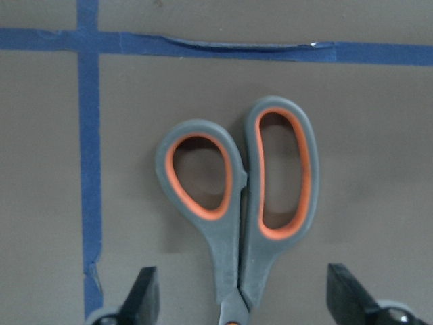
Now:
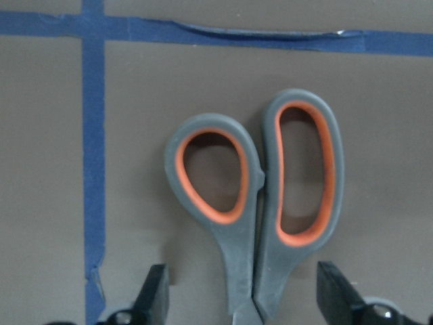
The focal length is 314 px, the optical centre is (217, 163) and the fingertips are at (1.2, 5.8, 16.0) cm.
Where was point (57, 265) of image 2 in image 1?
[58, 261]
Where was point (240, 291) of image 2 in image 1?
[227, 281]
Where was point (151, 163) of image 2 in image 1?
[143, 166]
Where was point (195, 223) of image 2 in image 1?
[185, 220]
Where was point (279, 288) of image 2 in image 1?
[263, 278]
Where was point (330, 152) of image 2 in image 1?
[306, 153]
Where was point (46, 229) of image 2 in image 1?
[46, 229]
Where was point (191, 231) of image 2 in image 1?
[181, 227]
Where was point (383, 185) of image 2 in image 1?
[355, 182]
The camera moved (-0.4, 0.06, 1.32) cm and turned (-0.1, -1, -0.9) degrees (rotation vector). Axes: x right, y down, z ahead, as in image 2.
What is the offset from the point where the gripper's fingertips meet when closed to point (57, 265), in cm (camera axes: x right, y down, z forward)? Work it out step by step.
Match in image 1: (58, 261)
Lens distortion: small
Without the rotation = (58, 261) rotated by (0.1, 1, 0.9) degrees = (63, 257)
Shift in y = 257 - 265 = -8 px, too small to triangulate
Depth ≈ 14.8 cm
Right of the camera = (x - centre x) * depth / focal length = (57 - 217) * 14.8 / 314 = -7.5 cm
Down from the camera = (y - centre y) * depth / focal length = (265 - 163) * 14.8 / 314 = 4.8 cm
From the fingertips = (right, down, depth) - fingertips = (-7.5, 4.8, 14.8) - (1.2, 5.8, 16.0) = (-8.7, -1.0, -1.2) cm
If I closed now, would that point be between the fingertips? no
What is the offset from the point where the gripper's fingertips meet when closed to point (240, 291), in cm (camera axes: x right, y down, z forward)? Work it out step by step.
Match in image 1: (227, 281)
Lens distortion: small
Without the rotation = (227, 281) rotated by (0.1, 1, 0.9) degrees = (231, 281)
Shift in y = 281 - 291 = -10 px
Pixels from centre = 281 - 163 = 118 px
Depth = (focal length * move down - pixels from centre * move ahead) / shift = (314 * 0.06 - 118 * 1.32) / (-10) = (18.84 - 155.76) / (-10) = -136.92 / (-10) = 13.7 cm
Right of the camera = (x - centre x) * depth / focal length = (240 - 217) * 13.7 / 314 = 1.0 cm
Down from the camera = (y - centre y) * depth / focal length = (291 - 163) * 13.7 / 314 = 5.6 cm
From the fingertips = (right, down, depth) - fingertips = (1.0, 5.6, 13.7) - (1.2, 5.8, 16.0) = (-0.2, -0.2, -2.3) cm
If I closed now, would that point be between the fingertips? yes
